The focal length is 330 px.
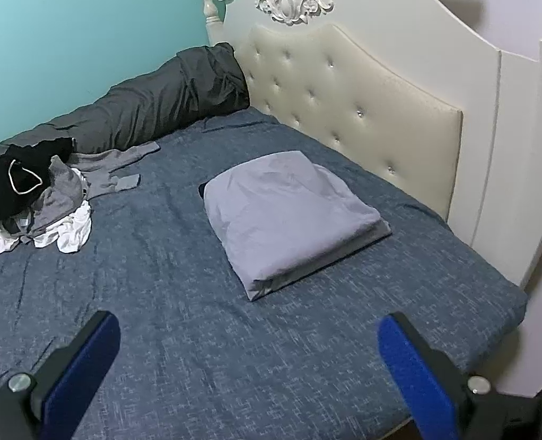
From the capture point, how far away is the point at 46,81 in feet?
3.590

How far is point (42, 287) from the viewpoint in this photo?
60.0 cm

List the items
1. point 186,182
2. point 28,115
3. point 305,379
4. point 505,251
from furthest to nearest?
point 28,115
point 186,182
point 505,251
point 305,379

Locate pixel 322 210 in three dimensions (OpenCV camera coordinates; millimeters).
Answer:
(87, -16, 552)

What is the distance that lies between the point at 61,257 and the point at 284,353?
61.1cm

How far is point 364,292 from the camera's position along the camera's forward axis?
1.503 ft

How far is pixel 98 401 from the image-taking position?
0.374 metres

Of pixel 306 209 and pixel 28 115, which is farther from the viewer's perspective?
pixel 28 115

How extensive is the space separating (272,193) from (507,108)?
1.464ft

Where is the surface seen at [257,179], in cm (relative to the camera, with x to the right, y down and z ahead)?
(-2.8, -8.2, 66.7)

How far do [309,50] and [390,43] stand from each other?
26.8cm

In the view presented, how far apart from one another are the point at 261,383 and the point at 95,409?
249 mm

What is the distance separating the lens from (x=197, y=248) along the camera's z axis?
25.27 inches

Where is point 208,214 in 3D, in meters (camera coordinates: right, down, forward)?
(-0.132, -0.011, 0.685)

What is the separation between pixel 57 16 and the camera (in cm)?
97.2

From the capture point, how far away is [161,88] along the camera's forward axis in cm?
112.0

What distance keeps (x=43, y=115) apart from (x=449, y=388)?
1615mm

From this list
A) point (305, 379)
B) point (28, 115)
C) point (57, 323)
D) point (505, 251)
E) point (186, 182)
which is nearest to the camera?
point (305, 379)

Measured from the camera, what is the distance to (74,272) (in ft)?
2.080

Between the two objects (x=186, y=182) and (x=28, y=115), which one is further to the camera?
(x=28, y=115)

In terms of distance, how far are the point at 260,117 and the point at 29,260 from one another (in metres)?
0.861

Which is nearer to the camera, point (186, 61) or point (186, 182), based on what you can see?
point (186, 182)

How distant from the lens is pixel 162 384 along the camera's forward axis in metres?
0.393
